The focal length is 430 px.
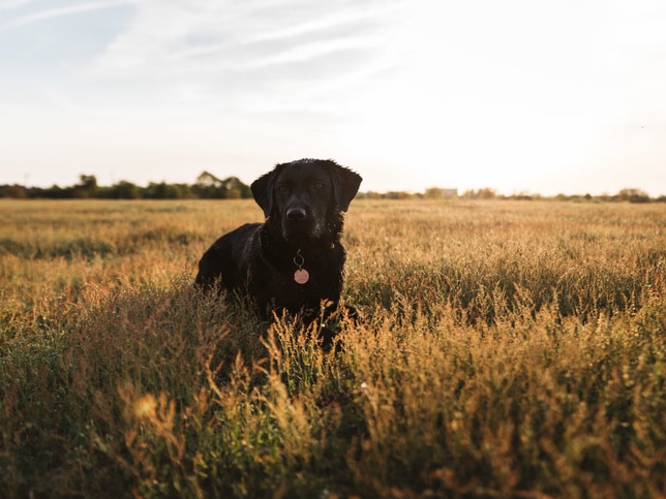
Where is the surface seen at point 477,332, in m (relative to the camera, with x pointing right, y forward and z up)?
(1.06, 3.21, -0.61)

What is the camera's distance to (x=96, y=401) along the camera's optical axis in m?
2.54

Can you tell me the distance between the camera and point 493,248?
6868mm

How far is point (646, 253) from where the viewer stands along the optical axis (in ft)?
21.4

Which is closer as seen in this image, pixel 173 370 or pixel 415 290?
pixel 173 370

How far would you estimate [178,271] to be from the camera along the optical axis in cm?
680

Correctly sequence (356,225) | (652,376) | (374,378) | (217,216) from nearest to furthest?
1. (652,376)
2. (374,378)
3. (356,225)
4. (217,216)

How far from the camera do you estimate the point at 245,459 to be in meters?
2.20

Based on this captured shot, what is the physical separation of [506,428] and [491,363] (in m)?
0.75

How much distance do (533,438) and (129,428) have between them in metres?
2.10

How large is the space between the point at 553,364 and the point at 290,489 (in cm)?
169

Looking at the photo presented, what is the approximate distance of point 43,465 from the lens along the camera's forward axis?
2434 millimetres

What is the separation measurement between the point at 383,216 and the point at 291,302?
525 inches

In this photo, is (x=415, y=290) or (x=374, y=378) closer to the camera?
(x=374, y=378)

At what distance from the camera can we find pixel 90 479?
7.37 ft

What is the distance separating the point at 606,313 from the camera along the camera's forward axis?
165 inches

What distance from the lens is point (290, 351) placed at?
3.59m

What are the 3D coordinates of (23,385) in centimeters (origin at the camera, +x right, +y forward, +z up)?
(-232, 320, -102)

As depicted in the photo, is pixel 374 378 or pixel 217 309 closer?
pixel 374 378

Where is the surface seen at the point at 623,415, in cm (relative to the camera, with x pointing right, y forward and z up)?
(149, 228, -86)

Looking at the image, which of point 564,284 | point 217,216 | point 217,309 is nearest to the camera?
point 217,309

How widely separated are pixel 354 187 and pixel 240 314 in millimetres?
1828

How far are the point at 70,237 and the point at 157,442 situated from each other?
13242 millimetres
